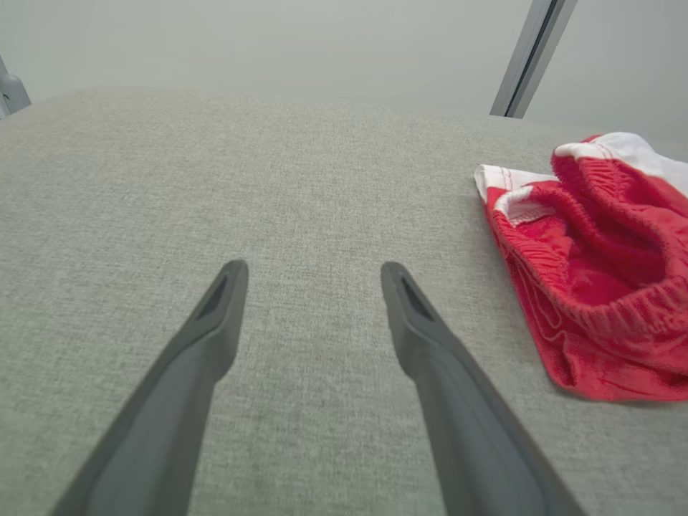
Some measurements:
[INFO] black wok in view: No
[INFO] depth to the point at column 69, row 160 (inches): 9
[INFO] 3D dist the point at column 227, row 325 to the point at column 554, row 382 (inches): 5
